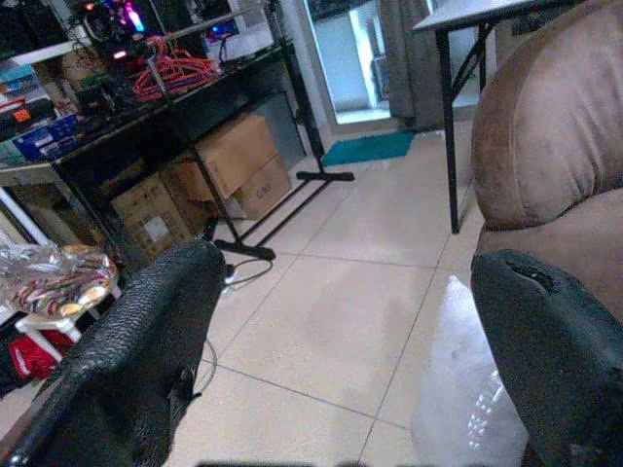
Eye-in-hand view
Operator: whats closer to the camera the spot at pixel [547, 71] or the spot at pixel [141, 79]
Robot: The spot at pixel [547, 71].
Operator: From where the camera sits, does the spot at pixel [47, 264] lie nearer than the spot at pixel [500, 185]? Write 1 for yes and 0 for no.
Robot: 0
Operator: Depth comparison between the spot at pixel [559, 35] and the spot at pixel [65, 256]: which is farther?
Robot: The spot at pixel [65, 256].
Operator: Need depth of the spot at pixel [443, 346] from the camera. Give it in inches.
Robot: About 27.6 inches.
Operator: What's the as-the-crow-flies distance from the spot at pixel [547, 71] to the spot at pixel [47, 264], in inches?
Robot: About 56.3 inches.
